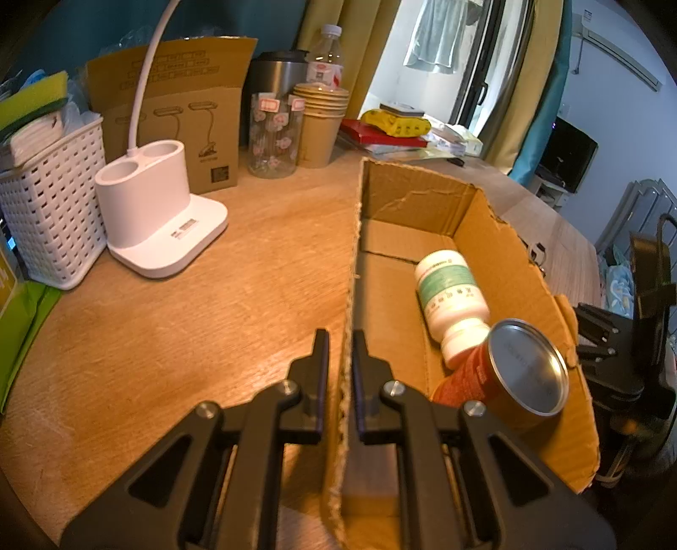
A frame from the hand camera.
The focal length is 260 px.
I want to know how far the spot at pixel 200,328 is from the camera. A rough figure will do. 15 cm
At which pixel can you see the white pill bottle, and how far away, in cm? 450,296, 15 cm
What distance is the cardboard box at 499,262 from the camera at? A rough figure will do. 17 cm
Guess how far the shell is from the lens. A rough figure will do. not in the image
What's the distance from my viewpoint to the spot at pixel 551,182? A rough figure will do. 93 cm
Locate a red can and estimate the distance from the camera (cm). 507,380, 8 cm
